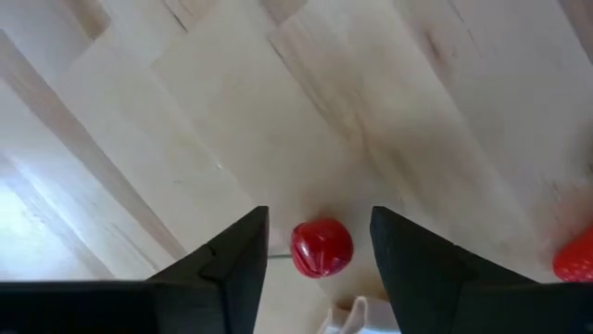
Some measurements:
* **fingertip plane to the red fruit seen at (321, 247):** 0.006 metres
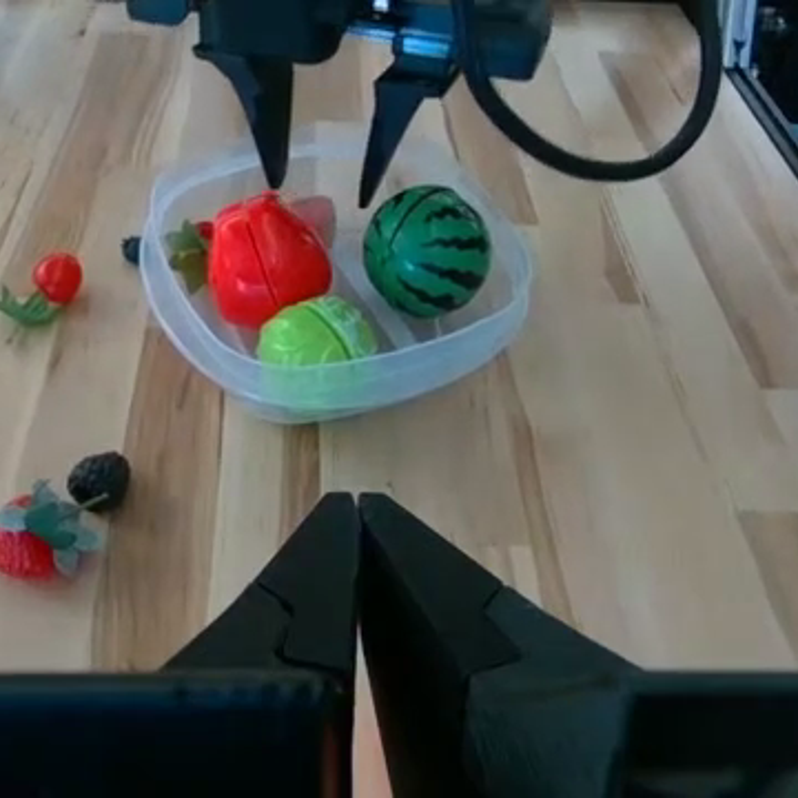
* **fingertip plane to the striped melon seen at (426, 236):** 0.231 metres
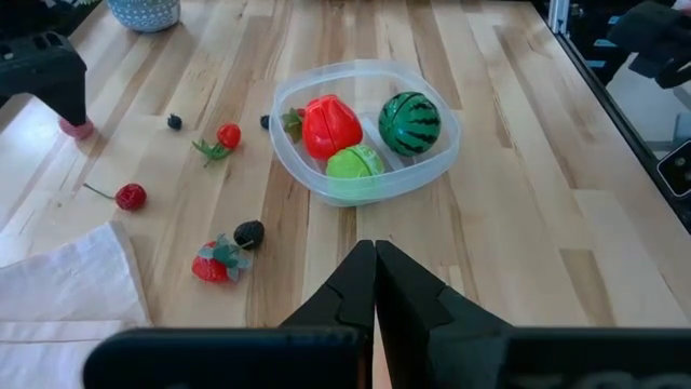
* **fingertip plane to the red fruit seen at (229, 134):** 0.267 metres
